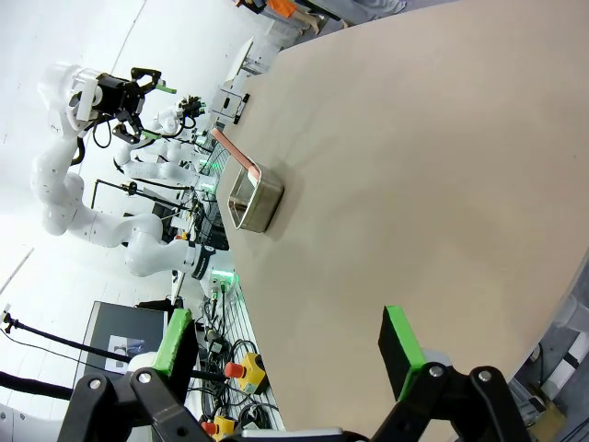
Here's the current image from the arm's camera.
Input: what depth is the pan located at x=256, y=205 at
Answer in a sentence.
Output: I'd estimate 62.0 centimetres.
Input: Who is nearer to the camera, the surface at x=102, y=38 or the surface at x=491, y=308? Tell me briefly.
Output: Going with the surface at x=491, y=308.
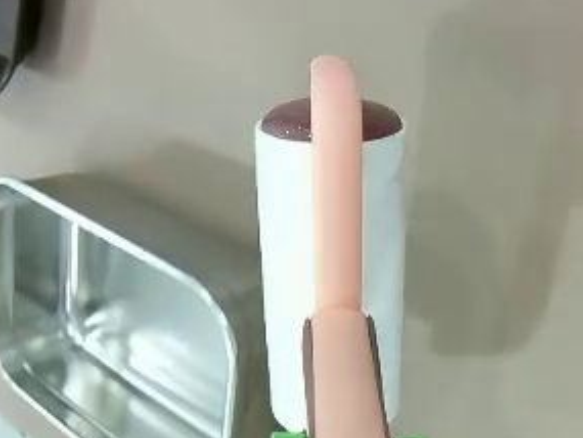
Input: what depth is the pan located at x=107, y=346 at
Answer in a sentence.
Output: I'd estimate 42.2 centimetres.
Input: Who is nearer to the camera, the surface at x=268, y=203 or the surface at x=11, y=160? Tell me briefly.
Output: Going with the surface at x=268, y=203.
